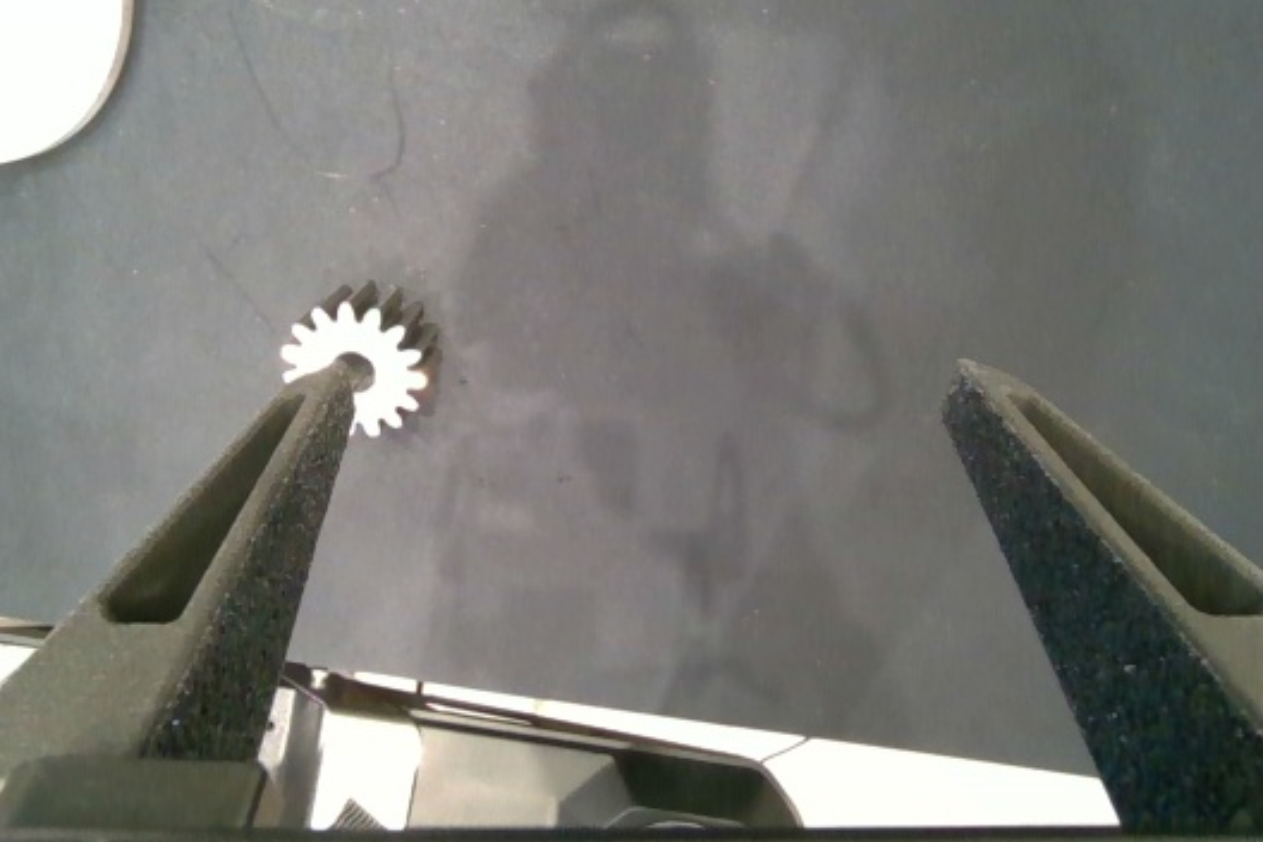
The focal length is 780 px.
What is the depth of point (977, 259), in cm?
27.9
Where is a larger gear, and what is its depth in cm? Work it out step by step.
Pixel: (362, 326)
Endpoints: (309, 314), (425, 390)
Size in pixels = sqrt((425 - 309)^2 + (390 - 314)^2) = 139 px
Actual size: about 4.7 cm
Depth = focal length * actual size / size in pixels = 780 * 4.7 / 139 = 26.4 cm
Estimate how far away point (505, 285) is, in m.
0.29
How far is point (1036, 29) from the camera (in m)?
0.25
